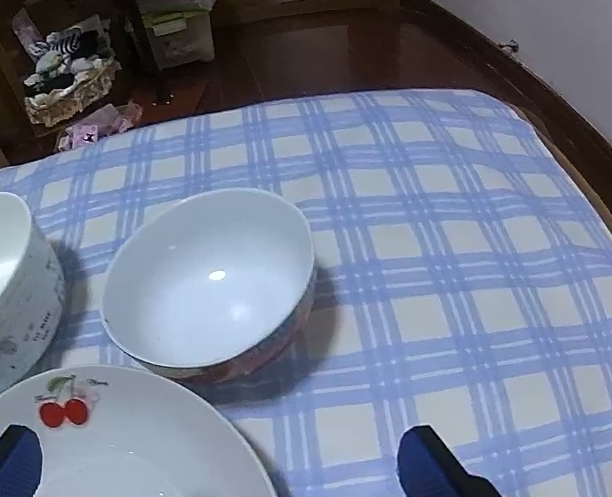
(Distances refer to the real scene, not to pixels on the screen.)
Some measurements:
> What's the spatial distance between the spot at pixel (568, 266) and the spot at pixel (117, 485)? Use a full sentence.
The straight-line distance between the spot at pixel (568, 266) and the spot at pixel (117, 485) is 30.6 centimetres.
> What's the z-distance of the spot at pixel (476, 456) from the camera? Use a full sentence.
The distance between the lens and the spot at pixel (476, 456) is 19.0 centimetres.
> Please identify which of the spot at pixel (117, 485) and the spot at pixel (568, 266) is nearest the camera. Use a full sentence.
Comparing the spot at pixel (117, 485) and the spot at pixel (568, 266), the smaller distance from the camera belongs to the spot at pixel (117, 485).
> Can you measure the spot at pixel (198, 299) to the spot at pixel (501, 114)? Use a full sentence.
Measured point to point, the spot at pixel (198, 299) and the spot at pixel (501, 114) are 35.0 centimetres apart.
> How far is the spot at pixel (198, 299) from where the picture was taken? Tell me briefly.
The spot at pixel (198, 299) sits 25.5 centimetres from the camera.
